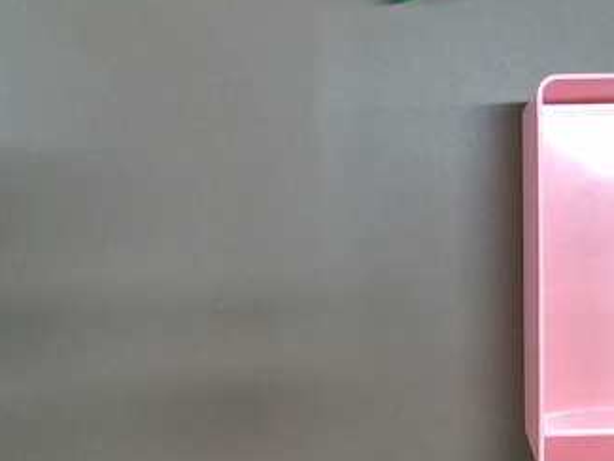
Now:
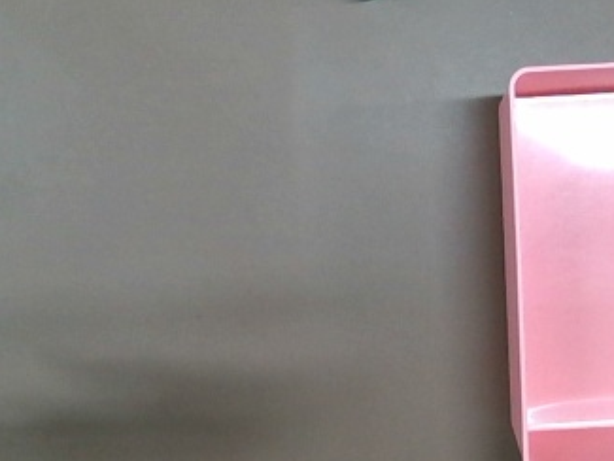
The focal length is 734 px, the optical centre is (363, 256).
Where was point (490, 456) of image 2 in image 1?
[503, 460]
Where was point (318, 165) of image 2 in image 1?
[341, 165]
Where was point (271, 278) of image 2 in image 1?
[290, 277]
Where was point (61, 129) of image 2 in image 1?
[86, 122]
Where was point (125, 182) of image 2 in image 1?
[148, 176]
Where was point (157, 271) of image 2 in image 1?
[177, 266]
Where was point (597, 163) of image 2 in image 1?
out of view
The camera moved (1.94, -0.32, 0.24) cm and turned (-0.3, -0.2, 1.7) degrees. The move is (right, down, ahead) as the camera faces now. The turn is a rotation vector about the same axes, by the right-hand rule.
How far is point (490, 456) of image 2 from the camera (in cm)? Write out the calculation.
In image 1: (503, 460)
Lens distortion: small
Without the rotation = (503, 460) rotated by (0.3, 0.2, -1.7) degrees = (511, 452)
Disparity in x = 511 - 490 = 21 px
Pixels from centre = 511 - 363 = 148 px
Depth = (focal length * move right - pixels from centre * move ahead) / disparity = (734 * 1.94 - 148 * 0.24) / 21 = (1423.96 - 35.52) / 21 = 1388.44 / 21 = 66.1 cm
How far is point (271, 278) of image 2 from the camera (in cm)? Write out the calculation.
In image 1: (290, 277)
Lens distortion: small
Without the rotation = (290, 277) rotated by (0.3, 0.2, -1.7) degrees = (293, 275)
Disparity in x = 293 - 271 = 22 px
Pixels from centre = 293 - 363 = -70 px
Depth = (focal length * move right - pixels from centre * move ahead) / disparity = (734 * 1.94 - (-70) * 0.24) / 22 = (1423.96 - (-16.8)) / 22 = 1440.76 / 22 = 65.5 cm
